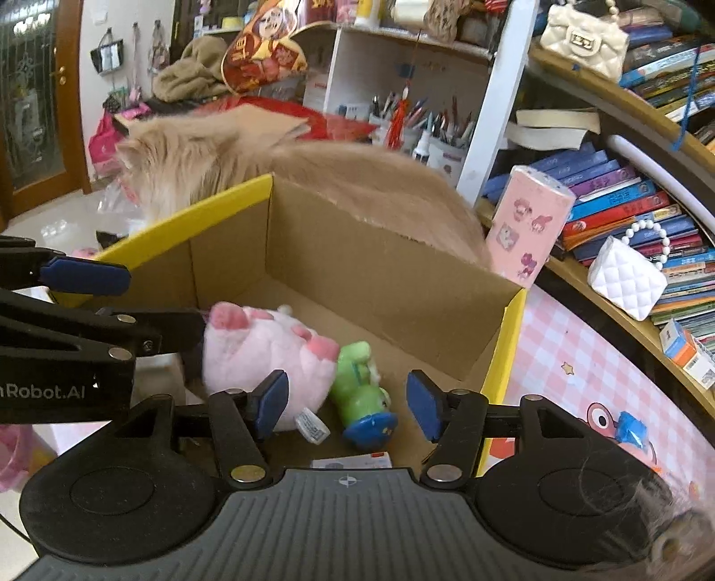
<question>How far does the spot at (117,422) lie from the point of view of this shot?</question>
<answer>2.8 inches</answer>
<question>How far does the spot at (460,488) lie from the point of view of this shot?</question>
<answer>2.0 inches</answer>
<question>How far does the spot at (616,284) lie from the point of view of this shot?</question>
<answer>14.3 inches</answer>
